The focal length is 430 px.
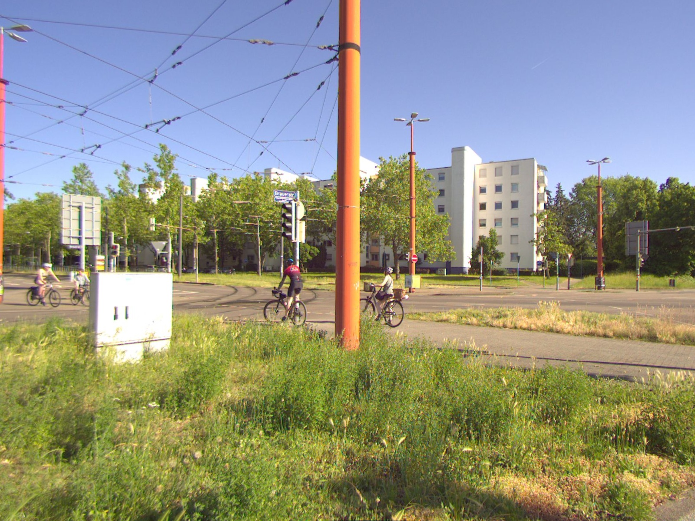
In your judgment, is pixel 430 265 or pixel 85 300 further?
pixel 430 265

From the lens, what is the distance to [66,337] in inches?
251

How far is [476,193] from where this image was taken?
72458 millimetres

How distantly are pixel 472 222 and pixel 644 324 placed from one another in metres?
64.7

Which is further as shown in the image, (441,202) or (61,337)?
(441,202)

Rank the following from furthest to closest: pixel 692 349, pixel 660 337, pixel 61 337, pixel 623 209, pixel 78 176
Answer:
pixel 623 209 → pixel 78 176 → pixel 660 337 → pixel 692 349 → pixel 61 337

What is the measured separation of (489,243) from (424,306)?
1806 inches

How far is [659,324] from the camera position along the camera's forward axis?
31.4 feet

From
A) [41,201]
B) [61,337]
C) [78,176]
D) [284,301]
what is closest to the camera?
[61,337]

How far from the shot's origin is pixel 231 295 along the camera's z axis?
84.5 feet

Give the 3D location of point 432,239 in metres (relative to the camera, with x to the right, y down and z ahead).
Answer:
(11.46, -2.69, 56.83)

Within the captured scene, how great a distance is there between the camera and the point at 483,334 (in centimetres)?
960

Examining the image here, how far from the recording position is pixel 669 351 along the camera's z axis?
7678 mm

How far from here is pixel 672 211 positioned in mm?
54669

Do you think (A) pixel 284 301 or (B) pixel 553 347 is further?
(A) pixel 284 301

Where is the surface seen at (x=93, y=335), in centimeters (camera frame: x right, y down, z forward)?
(-380, 109, 664)

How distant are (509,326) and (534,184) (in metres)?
68.3

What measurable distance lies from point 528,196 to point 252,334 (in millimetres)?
69013

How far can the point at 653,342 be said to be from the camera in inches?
340

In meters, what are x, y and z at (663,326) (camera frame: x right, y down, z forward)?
(7.24, 1.44, 9.39)

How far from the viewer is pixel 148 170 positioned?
45.2 m

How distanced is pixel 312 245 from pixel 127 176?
31.0 m

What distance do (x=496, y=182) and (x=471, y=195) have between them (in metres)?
4.58
